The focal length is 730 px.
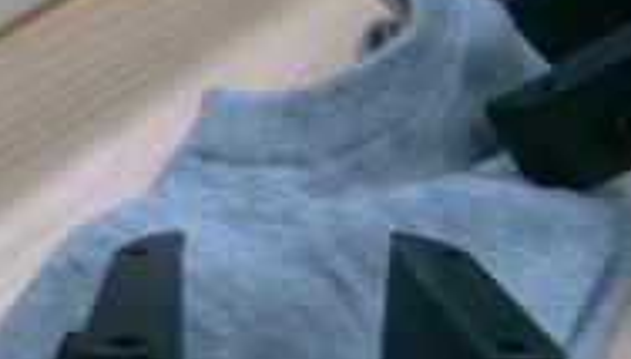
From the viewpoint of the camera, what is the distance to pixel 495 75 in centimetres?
14.8

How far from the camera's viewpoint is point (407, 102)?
139mm

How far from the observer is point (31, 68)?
0.169m

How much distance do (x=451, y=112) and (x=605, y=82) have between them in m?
0.026

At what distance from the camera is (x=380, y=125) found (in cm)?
13.5

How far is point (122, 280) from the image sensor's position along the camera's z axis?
0.265 feet

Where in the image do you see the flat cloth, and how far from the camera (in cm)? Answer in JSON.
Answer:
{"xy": [293, 199], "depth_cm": 13.5}

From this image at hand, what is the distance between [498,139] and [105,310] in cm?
9.6

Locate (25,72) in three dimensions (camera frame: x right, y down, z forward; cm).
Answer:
(-6.9, -2.5, 16.7)

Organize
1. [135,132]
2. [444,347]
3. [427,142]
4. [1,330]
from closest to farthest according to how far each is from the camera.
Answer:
[444,347]
[1,330]
[427,142]
[135,132]

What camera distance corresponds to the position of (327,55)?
0.184 meters

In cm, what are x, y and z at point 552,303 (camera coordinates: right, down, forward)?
(3.8, 2.0, 12.2)

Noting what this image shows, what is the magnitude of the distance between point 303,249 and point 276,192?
2.2 cm

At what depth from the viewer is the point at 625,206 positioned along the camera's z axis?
0.156 meters

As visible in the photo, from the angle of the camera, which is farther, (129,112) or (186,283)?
(129,112)

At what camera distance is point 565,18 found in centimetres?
16.9

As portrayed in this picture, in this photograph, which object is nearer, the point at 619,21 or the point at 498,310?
the point at 498,310

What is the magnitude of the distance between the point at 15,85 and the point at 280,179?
72 millimetres
